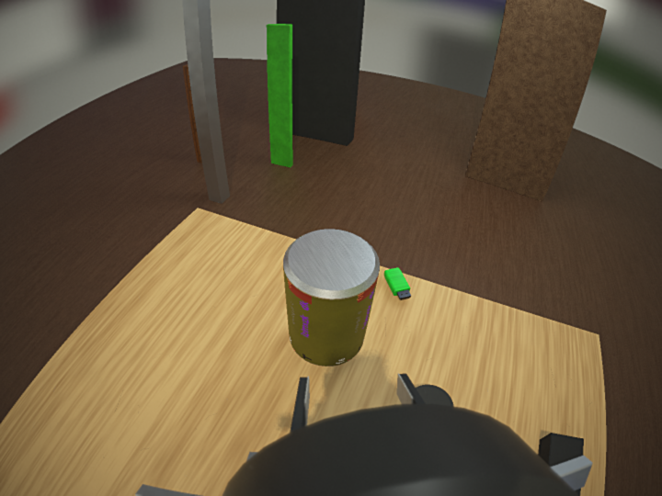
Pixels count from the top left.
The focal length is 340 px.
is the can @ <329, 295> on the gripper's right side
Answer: nope
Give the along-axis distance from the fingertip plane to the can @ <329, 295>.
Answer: 7.4 centimetres
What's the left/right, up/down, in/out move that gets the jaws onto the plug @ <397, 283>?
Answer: right by 6.7 centimetres / up by 2.6 centimetres / forward by 21.4 centimetres
